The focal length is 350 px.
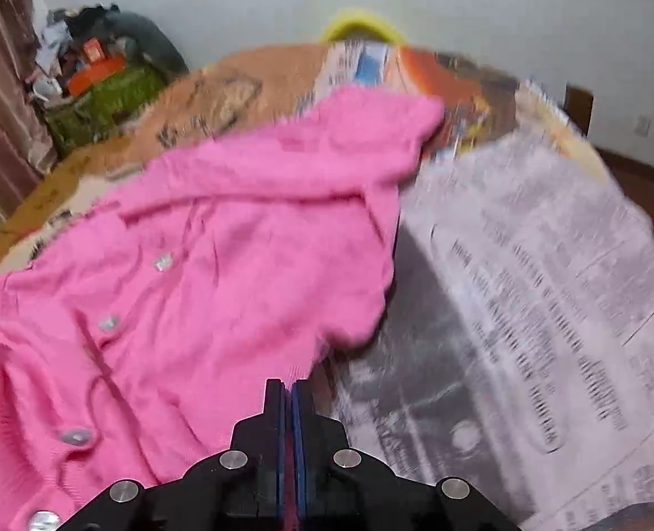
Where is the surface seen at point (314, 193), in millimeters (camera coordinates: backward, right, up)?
(-223, -8, 47)

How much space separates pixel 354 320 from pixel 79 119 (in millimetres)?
1680

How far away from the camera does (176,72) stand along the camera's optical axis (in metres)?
1.39

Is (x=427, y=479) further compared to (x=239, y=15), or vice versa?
(x=239, y=15)

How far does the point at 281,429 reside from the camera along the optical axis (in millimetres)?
87

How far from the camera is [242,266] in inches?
7.88

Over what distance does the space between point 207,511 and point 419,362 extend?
0.12m

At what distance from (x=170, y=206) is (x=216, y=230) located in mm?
63

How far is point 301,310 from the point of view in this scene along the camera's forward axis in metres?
0.17

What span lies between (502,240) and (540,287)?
3.7cm

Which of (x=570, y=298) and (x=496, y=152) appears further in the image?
(x=496, y=152)

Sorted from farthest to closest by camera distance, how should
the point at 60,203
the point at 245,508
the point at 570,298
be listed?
the point at 60,203 > the point at 570,298 > the point at 245,508

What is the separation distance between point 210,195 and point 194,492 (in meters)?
0.21

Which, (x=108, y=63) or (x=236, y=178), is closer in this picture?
(x=236, y=178)

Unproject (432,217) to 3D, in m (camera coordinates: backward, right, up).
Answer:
(-0.199, 0.063, 0.029)

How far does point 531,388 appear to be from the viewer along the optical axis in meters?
0.13

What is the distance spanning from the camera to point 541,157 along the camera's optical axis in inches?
8.69

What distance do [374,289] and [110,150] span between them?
81.3 cm

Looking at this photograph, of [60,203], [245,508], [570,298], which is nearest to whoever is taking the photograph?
[245,508]

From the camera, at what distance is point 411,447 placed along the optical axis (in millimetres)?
130

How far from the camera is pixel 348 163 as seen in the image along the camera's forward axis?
0.802 ft

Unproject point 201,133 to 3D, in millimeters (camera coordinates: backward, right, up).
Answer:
(-556, -215, 242)

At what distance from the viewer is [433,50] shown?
0.53 meters
